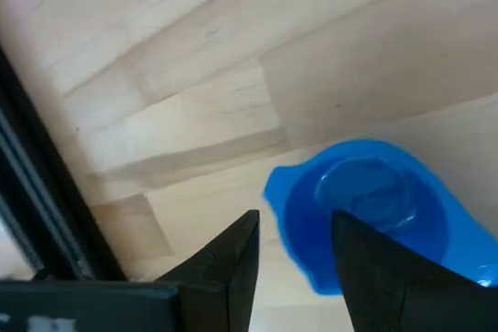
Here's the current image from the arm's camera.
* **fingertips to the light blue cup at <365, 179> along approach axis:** 23 mm
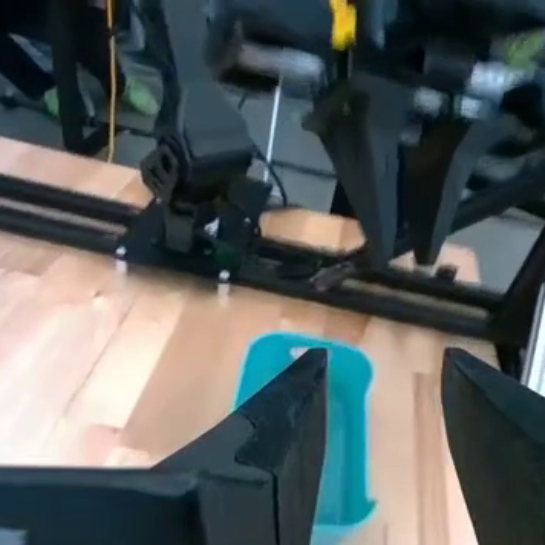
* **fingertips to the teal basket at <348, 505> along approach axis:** 190 mm
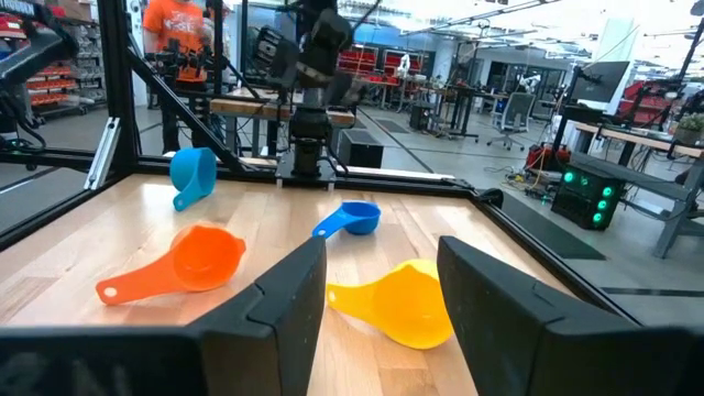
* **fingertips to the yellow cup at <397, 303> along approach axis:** 195 mm
